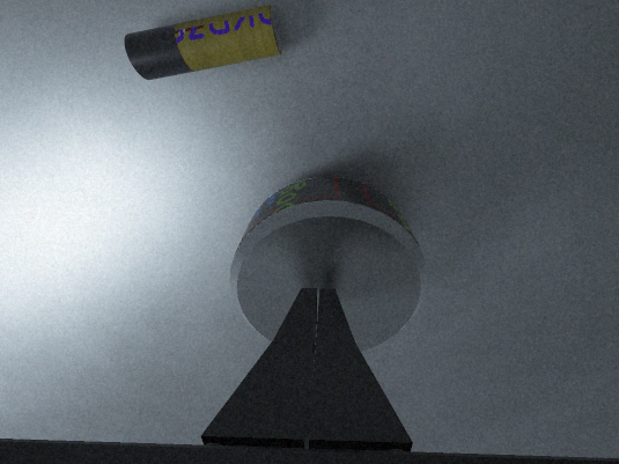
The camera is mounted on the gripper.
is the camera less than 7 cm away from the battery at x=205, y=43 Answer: No
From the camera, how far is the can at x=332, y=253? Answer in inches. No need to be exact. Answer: About 4 in
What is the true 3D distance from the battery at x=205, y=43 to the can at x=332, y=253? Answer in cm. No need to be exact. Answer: About 8 cm
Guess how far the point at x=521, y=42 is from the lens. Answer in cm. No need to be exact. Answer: About 10 cm
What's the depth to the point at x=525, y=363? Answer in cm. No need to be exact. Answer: About 19 cm
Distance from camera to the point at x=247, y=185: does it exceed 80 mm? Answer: Yes
